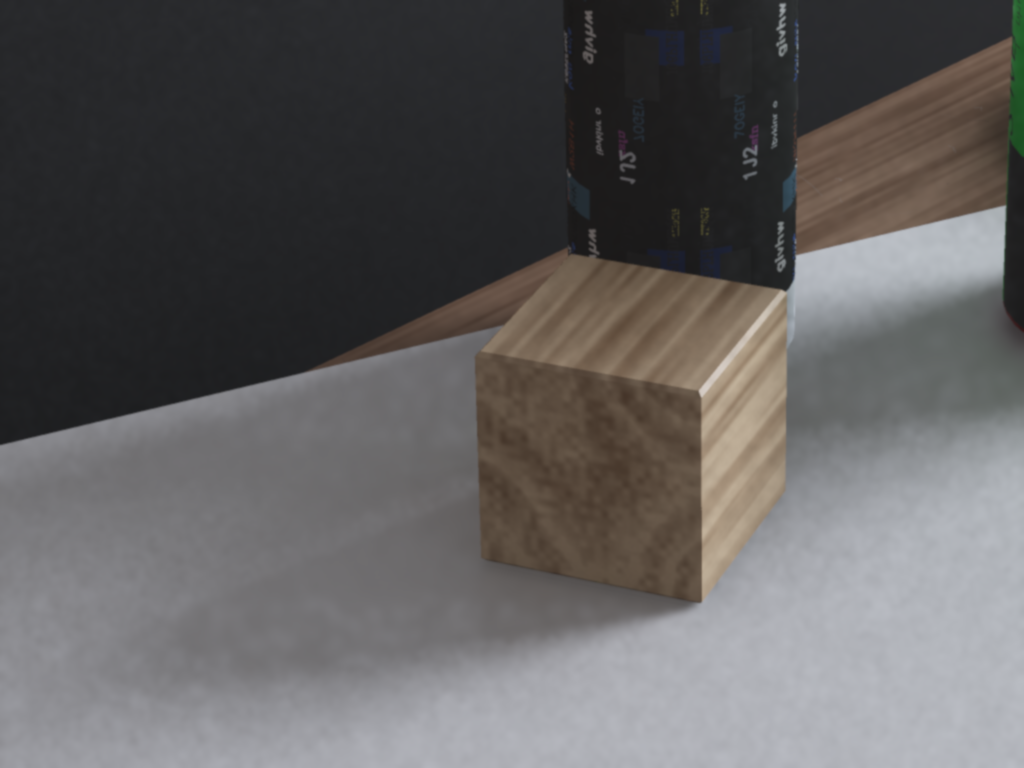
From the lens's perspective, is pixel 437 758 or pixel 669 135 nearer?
pixel 437 758

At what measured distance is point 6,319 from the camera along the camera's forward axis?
51.46 inches

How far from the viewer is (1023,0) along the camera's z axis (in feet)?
2.908

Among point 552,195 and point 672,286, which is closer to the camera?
point 672,286

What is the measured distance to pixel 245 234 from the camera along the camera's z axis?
54.10 inches

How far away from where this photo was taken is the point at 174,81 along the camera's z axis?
1327 mm

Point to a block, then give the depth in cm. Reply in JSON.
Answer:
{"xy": [632, 426], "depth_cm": 81.2}

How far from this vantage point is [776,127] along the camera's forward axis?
35.09 inches

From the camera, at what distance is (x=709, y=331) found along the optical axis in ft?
2.706

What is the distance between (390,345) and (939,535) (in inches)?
5.89

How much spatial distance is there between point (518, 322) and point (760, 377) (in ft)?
0.168

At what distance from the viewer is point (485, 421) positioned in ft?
2.709

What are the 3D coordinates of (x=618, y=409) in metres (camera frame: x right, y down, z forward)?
(0.021, 0.005, 0.811)

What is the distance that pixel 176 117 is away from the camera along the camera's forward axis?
4.373 ft

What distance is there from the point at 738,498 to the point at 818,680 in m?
0.052

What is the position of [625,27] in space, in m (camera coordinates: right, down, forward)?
(0.024, -0.077, 0.873)

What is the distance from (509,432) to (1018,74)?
15.5 cm
